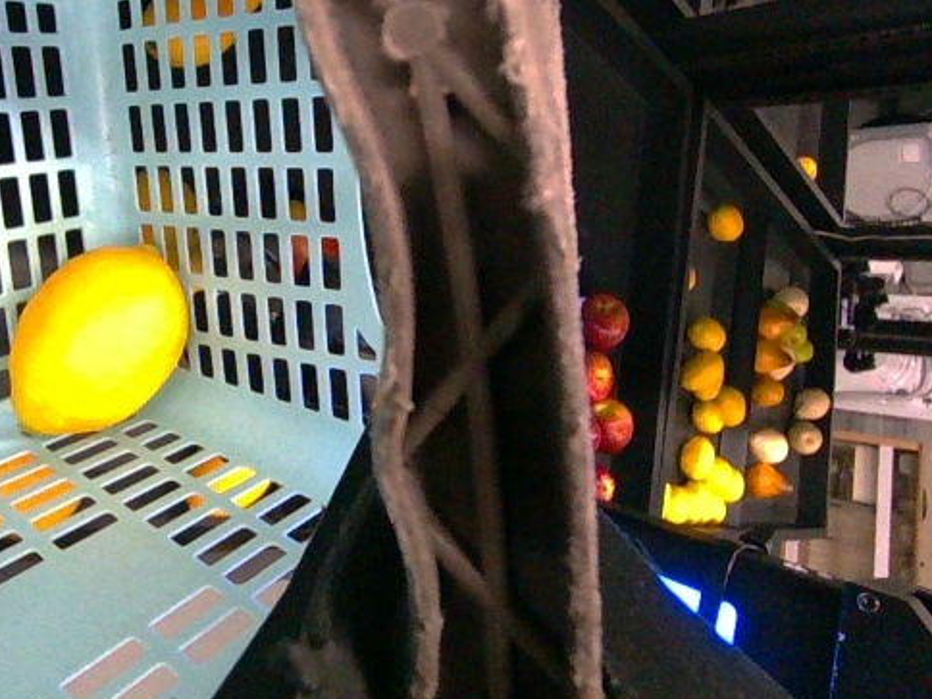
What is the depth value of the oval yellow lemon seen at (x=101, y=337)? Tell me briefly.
From the lens, the oval yellow lemon seen at (x=101, y=337) is about 310 millimetres away.
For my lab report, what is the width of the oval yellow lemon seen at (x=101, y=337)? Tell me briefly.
The width of the oval yellow lemon seen at (x=101, y=337) is 70 millimetres.
